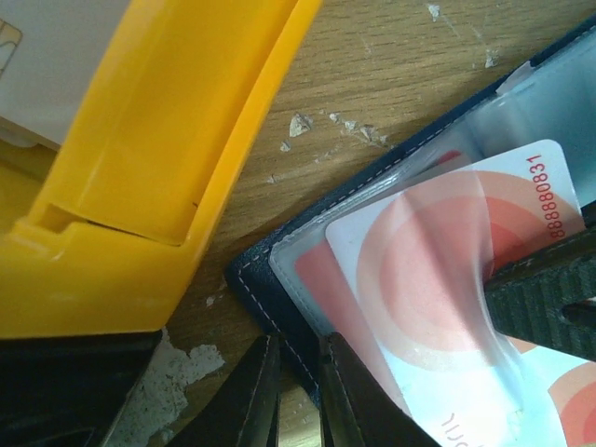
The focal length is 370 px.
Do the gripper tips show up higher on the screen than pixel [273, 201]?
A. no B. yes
A
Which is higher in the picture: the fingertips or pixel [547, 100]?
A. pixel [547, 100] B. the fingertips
A
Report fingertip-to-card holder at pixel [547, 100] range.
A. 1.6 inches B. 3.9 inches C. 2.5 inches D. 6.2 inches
B
